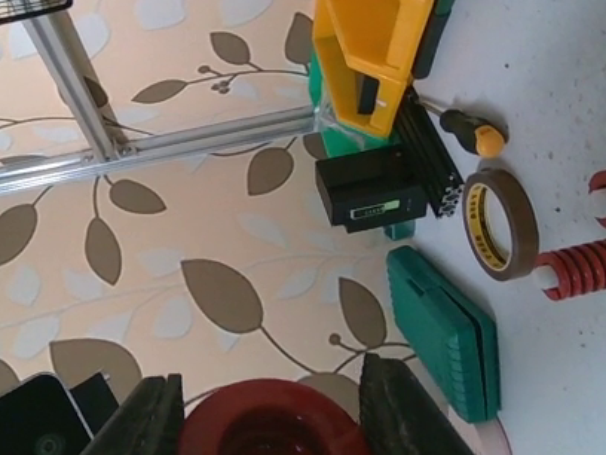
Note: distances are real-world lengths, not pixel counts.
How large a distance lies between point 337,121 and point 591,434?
49.1 centimetres

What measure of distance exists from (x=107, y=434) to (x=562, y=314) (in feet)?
1.540

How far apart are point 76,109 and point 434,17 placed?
0.493m

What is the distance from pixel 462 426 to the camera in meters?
0.668

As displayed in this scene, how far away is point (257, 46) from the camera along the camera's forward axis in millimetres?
778

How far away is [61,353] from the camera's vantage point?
81.4 centimetres

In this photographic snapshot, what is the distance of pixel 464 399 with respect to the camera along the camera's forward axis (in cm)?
61.8

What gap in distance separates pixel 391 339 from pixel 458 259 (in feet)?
0.712

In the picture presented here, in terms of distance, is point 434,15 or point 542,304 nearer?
point 542,304

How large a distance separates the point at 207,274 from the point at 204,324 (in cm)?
7.6

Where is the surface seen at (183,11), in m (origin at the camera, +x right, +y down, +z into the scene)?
(-0.147, -0.265, 0.684)

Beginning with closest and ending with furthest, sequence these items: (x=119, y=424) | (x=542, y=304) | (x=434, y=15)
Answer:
(x=119, y=424), (x=542, y=304), (x=434, y=15)

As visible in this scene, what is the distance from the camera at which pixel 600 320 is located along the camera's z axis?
428mm

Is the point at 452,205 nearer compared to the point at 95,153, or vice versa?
the point at 452,205

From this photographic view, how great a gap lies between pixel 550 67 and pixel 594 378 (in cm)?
23.3

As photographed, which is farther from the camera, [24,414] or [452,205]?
[452,205]

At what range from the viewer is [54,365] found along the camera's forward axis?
0.807 metres

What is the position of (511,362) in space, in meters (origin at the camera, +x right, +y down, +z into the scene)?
(0.203, 0.131, 0.588)

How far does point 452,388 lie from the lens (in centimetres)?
63.4

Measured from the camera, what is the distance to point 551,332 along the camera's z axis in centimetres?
49.9

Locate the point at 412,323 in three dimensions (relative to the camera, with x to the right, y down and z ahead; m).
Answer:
(0.133, 0.117, 0.733)

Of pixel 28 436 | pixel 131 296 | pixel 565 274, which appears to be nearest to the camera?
pixel 28 436

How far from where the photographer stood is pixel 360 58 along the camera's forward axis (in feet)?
2.037
